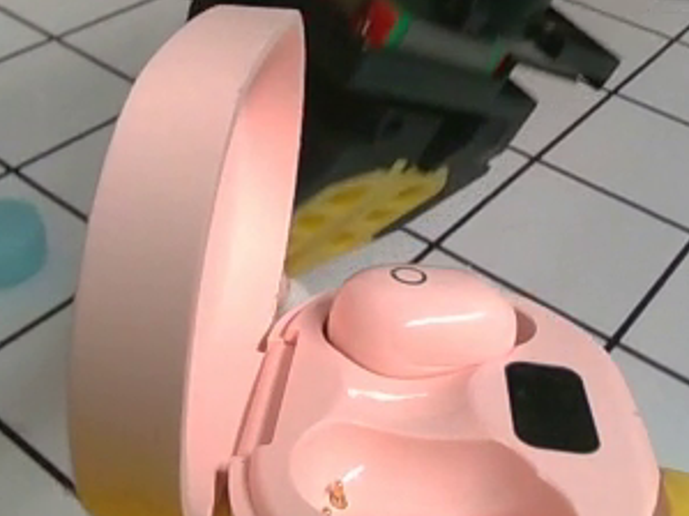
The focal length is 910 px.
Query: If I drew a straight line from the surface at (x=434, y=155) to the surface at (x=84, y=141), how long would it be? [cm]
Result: 35 centimetres.
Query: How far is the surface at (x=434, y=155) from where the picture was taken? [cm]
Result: 21 centimetres.
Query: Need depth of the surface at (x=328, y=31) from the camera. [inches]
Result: 6 inches.
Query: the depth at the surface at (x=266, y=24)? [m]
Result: 0.08 metres.
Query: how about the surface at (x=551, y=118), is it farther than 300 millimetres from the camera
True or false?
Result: True.
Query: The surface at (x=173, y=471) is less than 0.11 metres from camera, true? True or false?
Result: True.
